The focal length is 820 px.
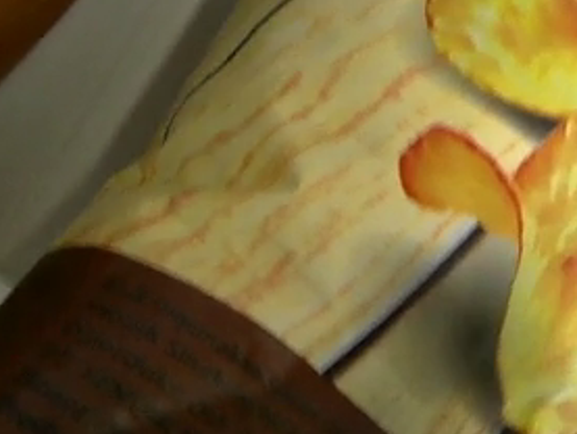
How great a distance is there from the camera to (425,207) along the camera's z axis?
12.6cm

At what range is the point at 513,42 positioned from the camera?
134mm

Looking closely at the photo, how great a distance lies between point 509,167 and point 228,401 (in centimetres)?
6.2

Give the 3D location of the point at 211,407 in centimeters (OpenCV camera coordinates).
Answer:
(-0.9, 2.4, 10.1)

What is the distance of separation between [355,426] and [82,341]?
42 millimetres

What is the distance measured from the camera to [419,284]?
0.123m

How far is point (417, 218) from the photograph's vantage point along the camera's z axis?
12.5cm

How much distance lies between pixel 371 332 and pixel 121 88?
0.075m

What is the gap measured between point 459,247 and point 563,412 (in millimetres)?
43

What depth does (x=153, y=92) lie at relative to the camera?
16.8 cm

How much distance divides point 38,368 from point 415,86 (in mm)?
72

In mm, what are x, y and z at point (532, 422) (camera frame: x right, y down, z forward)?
(44, 37, 140)

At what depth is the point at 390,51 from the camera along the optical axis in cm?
13.3

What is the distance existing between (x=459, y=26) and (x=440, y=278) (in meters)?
0.041

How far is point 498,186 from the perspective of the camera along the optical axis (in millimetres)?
131

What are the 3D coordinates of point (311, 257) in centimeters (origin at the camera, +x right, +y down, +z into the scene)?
(0.3, 0.6, 11.5)

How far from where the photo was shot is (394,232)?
12.2 centimetres

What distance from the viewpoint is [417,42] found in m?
0.133
